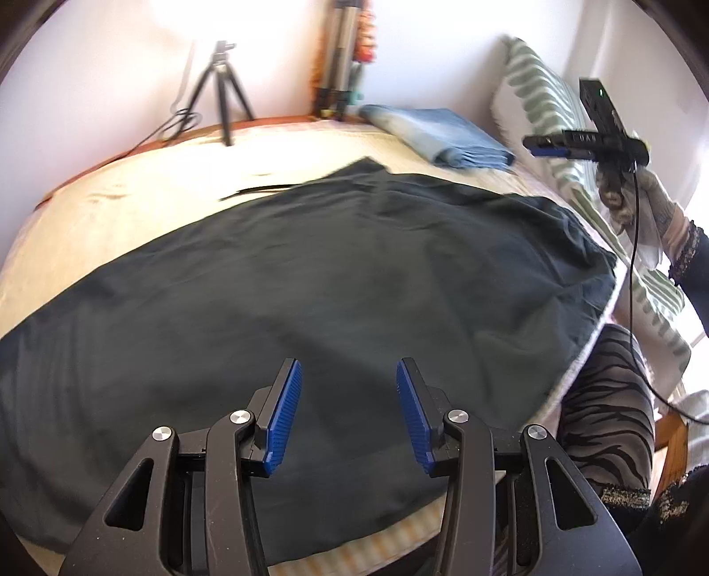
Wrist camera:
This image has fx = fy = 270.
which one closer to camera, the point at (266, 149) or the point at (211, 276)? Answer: point at (211, 276)
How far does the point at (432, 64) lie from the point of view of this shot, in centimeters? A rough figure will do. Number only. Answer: 52
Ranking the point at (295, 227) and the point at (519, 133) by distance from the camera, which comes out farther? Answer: point at (519, 133)
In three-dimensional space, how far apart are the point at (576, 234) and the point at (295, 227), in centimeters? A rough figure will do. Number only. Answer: 39
